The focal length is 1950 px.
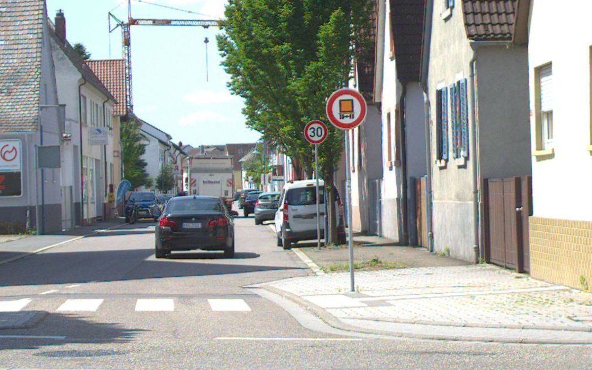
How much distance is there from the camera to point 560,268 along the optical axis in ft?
94.9

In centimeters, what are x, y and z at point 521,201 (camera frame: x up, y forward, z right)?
(-28, 3369, 390)

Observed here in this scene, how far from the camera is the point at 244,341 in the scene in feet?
63.6

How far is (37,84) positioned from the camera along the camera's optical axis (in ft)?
245

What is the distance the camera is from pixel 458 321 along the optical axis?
21008mm

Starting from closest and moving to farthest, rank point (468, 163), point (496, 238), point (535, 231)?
point (535, 231)
point (496, 238)
point (468, 163)

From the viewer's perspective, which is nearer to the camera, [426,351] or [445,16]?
[426,351]

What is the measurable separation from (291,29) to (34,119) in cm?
2533

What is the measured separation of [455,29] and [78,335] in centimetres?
2290

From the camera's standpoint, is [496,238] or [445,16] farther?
[445,16]

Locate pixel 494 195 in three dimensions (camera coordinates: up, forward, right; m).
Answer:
(-0.19, 35.85, 3.66)

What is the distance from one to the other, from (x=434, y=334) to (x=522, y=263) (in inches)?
562

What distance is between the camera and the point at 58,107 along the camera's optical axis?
74.1 meters

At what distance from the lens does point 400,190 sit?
55.9m

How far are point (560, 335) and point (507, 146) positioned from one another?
16400 millimetres

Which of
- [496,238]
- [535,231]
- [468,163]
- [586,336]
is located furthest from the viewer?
[468,163]

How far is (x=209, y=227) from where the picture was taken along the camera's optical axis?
44983 mm

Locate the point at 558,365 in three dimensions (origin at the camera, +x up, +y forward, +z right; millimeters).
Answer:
(-1444, 15645, 2109)

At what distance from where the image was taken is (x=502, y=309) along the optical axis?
22872mm

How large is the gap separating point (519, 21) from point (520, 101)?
1.48 metres

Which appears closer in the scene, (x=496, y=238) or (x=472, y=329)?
(x=472, y=329)

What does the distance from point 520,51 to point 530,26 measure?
1.69ft

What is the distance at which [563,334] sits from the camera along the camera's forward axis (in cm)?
1946
